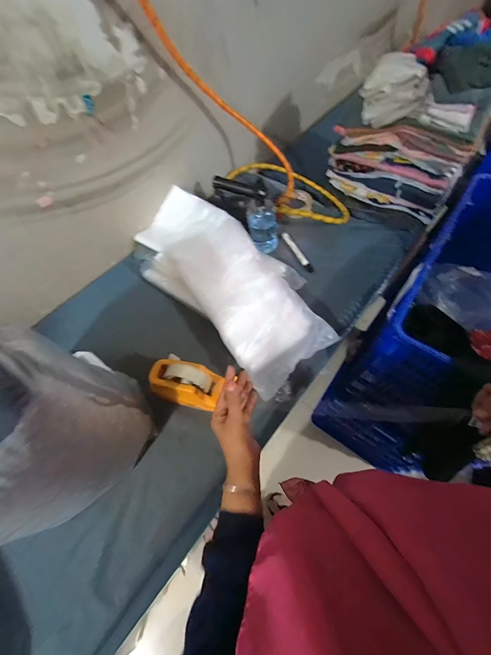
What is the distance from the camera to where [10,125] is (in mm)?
463

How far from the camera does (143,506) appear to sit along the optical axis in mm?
508

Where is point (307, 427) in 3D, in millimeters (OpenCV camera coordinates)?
(320, 512, 1446)

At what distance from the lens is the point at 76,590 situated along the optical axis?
461 millimetres

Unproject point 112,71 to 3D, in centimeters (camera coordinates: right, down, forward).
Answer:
(-25.1, -48.1, 53.0)

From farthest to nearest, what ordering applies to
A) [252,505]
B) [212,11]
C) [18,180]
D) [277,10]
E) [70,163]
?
[277,10], [212,11], [70,163], [18,180], [252,505]

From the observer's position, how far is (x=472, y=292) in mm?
953

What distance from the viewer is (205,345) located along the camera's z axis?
675mm

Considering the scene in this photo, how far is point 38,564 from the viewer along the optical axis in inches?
18.73

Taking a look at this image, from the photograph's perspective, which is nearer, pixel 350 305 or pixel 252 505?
pixel 252 505

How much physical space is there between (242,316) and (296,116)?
829 mm

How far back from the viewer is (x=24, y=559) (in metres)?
0.481

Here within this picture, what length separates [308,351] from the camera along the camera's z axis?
1.972 feet

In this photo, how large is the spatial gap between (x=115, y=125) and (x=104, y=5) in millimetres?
169

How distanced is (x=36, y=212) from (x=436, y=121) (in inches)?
36.42

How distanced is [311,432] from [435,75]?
136.8cm

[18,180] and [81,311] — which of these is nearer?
[18,180]

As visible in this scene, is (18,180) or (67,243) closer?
(18,180)

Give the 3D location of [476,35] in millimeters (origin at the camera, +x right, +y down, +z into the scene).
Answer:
(477, -604, 583)

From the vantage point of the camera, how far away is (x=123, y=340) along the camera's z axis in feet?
2.397

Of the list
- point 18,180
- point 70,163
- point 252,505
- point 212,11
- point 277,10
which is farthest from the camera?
point 277,10

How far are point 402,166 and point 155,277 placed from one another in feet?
2.439

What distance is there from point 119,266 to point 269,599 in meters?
0.777
